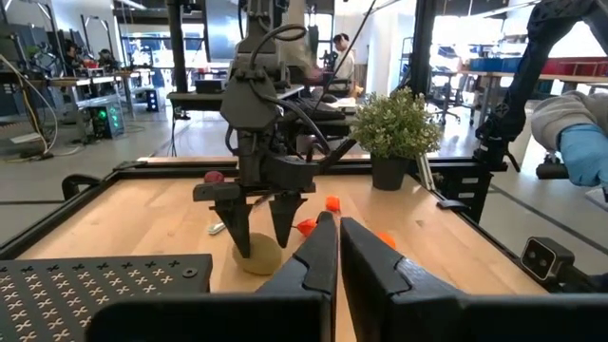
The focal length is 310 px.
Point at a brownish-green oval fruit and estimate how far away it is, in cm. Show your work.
Pixel: (258, 256)
Edges: (241, 269), (276, 242)
Apparent size = √((276 - 241)² + (269 - 242)²) = 44 px
Actual size ≈ 6.0 cm
Depth = focal length × actual size / apparent size = 310 × 6.0 / 44 = 42.3 cm
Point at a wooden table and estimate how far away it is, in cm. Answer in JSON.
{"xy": [123, 214], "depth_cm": 56.3}
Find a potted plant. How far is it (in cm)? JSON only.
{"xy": [394, 133], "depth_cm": 60.5}
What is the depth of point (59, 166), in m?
3.236
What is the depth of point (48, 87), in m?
3.719
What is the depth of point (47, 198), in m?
2.562
